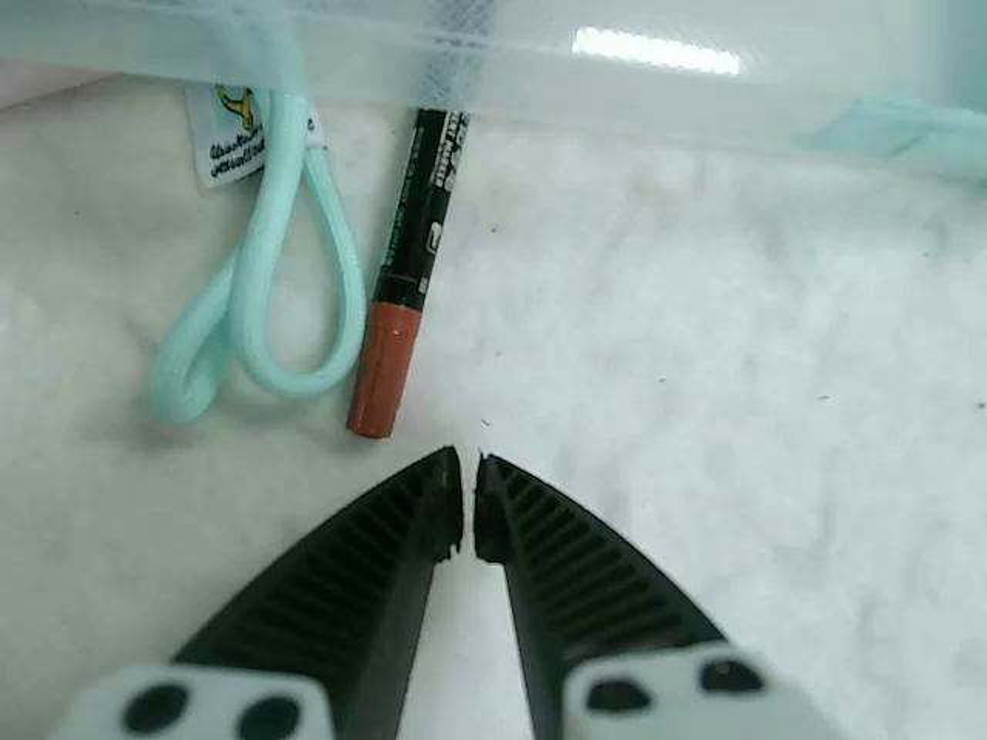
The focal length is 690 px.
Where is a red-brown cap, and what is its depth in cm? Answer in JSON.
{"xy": [383, 375], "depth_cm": 15.0}
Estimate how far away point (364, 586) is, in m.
0.10
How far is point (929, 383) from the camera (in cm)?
18.1
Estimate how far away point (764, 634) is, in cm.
17.1
